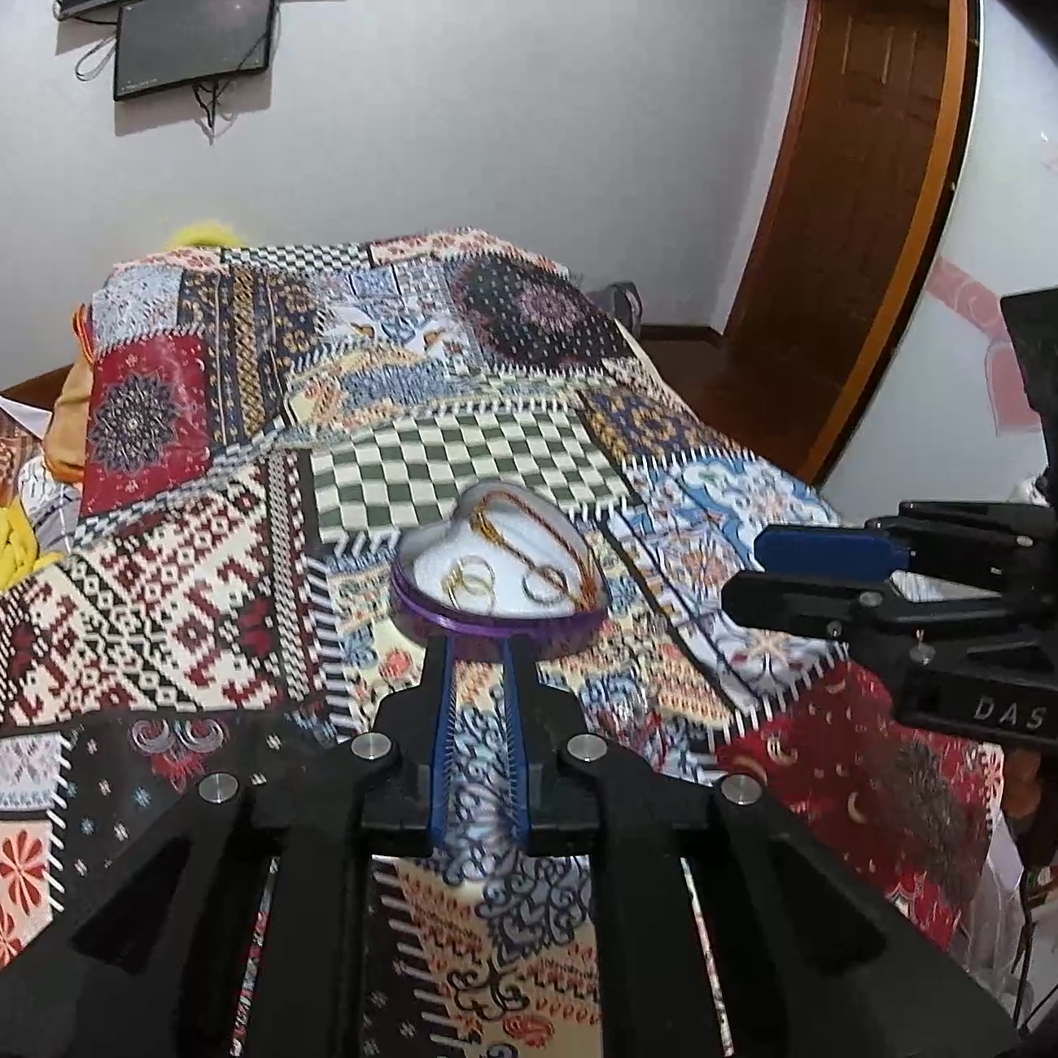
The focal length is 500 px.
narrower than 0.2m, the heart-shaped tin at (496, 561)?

yes

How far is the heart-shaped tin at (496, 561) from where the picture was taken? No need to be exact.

24cm

